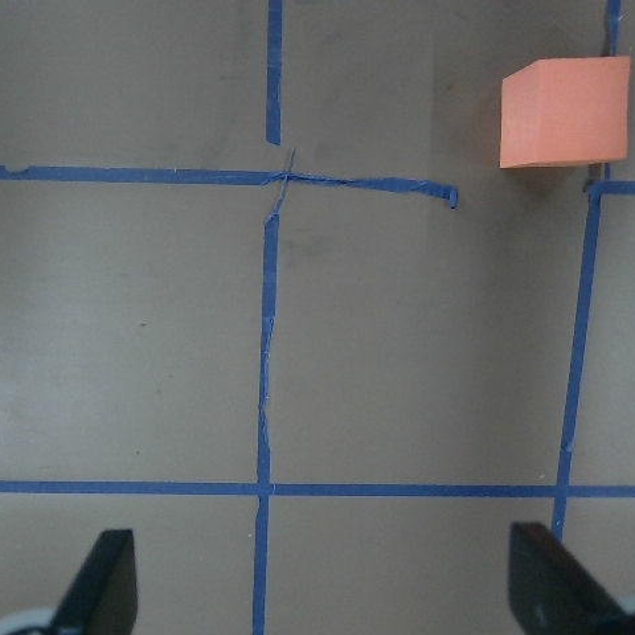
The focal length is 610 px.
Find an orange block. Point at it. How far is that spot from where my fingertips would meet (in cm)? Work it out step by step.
Where the fingertips would meet: pixel (318, 540), depth ≈ 16.0 cm
Orange block: pixel (565, 106), depth ≈ 37.9 cm
Ahead = object depth - fingertip depth = 37.9 - 16.0 = 21.9 cm
Right of the fingertips ≈ 17.0 cm
Down from the fingertips ≈ -19.0 cm
Straight-line distance = sqrt(ahead^2 + right^2 + down^2) = sqrt(21.9^2 + 17.0^2 + (-19.0)^2) = 33.6 cm
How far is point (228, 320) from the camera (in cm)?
45.6
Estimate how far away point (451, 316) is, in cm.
46.0
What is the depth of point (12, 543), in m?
0.483
